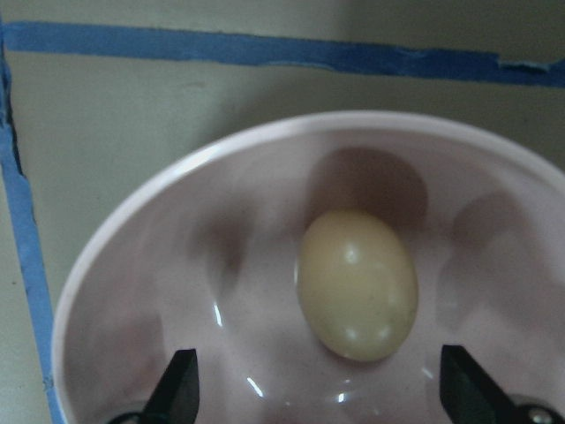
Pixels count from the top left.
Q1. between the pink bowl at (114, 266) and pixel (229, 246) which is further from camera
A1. It's pixel (229, 246).

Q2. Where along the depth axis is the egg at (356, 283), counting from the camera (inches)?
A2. I'd say 5.3 inches.

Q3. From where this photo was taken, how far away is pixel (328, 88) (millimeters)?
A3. About 145 millimeters from the camera.

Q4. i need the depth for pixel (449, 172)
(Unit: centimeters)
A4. 13.7 centimeters.

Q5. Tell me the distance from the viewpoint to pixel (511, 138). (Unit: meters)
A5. Approximately 0.152 meters.

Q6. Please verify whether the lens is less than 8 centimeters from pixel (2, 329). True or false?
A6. False.

